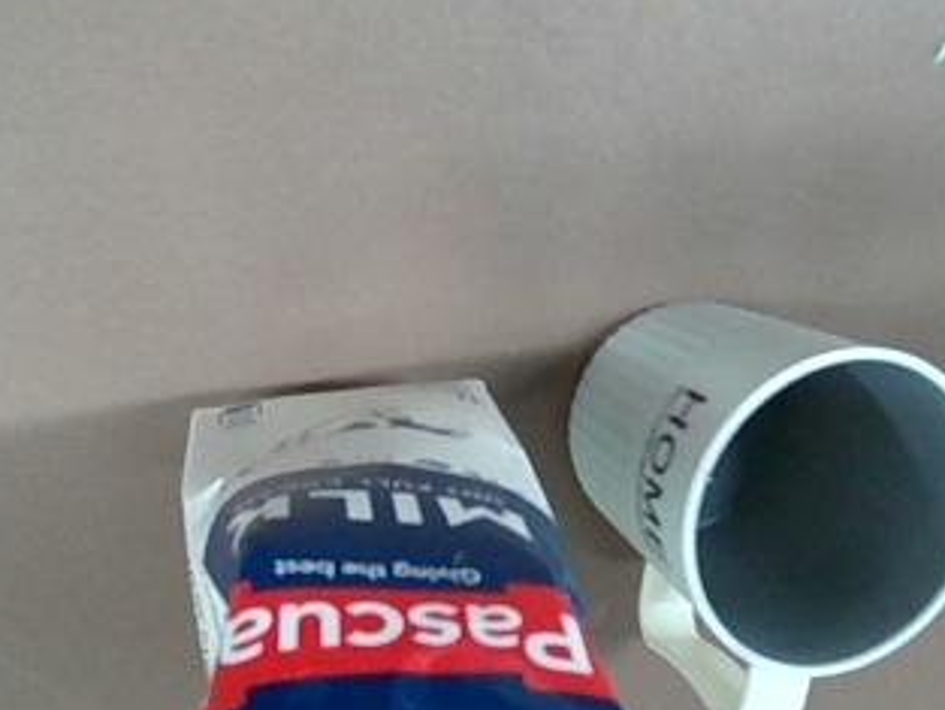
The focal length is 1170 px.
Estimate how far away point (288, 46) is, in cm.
30.7
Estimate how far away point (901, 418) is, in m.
0.304
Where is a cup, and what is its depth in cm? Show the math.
Location: (789, 469)
Edges: (661, 310), (895, 648)
Apparent size = √((895 − 661)² + (648 − 310)²) = 411 px
True size ≈ 11.4 cm
Depth = focal length × true size ÷ apparent size = 1170 × 11.4 ÷ 411 = 32.5 cm
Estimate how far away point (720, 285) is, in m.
0.356
